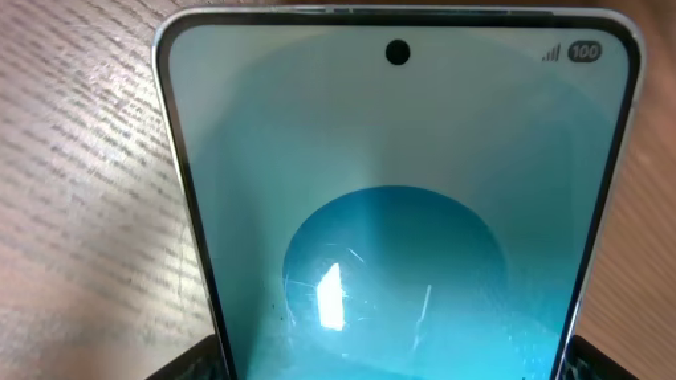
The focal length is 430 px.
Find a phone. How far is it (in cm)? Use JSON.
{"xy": [398, 135], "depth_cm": 6.6}
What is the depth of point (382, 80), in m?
0.062
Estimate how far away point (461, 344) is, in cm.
8.6
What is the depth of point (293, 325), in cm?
8.5
